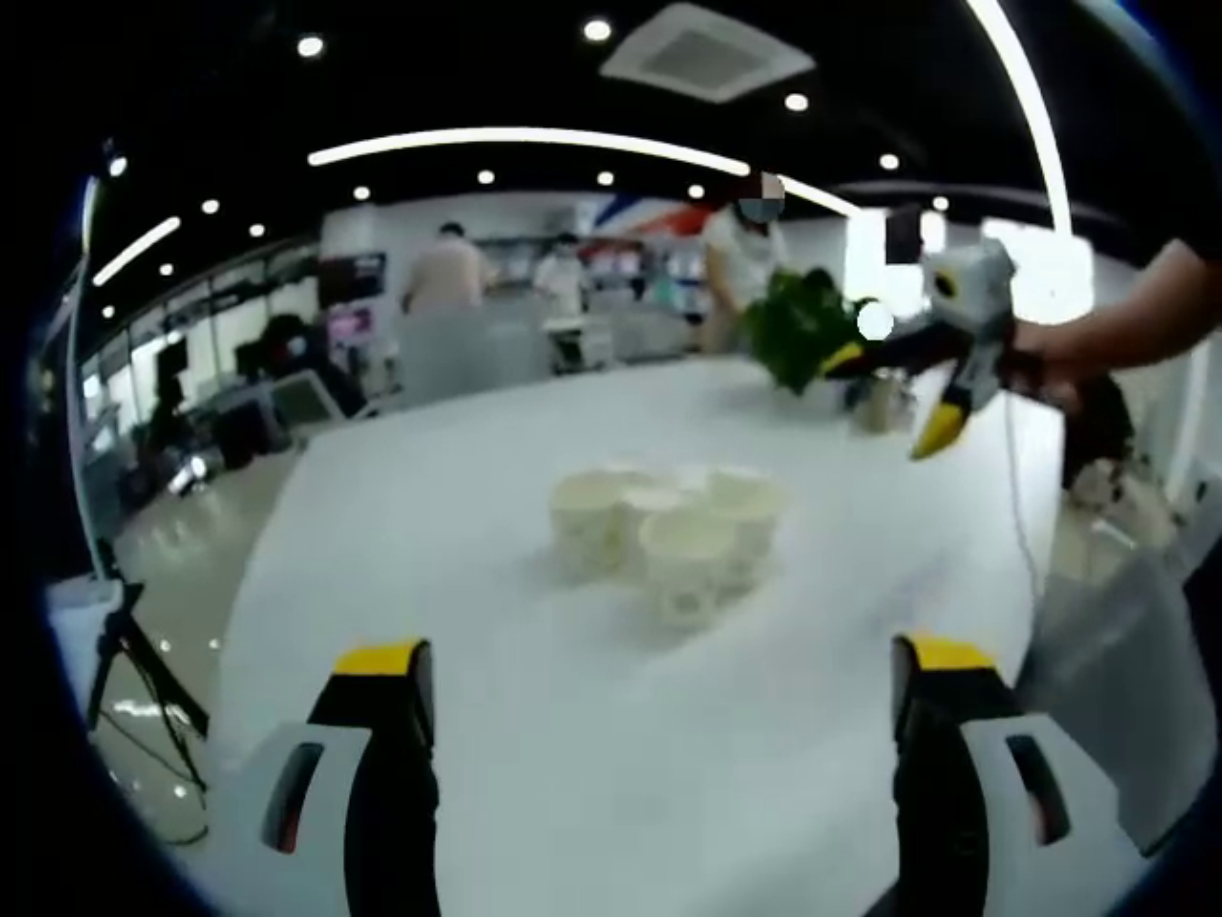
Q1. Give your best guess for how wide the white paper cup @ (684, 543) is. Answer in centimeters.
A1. 5.9

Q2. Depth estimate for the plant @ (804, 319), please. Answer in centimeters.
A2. 69.4

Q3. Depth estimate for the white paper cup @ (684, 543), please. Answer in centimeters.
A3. 30.4

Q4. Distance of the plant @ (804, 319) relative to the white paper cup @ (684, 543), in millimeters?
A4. 578

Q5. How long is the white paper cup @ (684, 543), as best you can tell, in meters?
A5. 0.098

